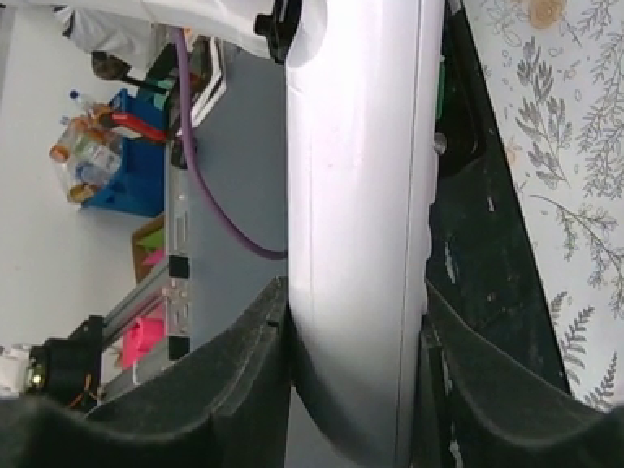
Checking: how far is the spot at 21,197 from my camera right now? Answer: 2.43m
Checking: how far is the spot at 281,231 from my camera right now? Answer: 0.66m
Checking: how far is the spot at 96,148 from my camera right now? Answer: 2.34m
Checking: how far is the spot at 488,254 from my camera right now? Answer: 0.42m
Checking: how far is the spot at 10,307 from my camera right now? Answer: 2.34m
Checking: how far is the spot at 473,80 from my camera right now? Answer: 0.46m
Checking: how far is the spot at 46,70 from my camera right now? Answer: 2.56m
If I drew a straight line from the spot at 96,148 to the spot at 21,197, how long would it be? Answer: 0.36m
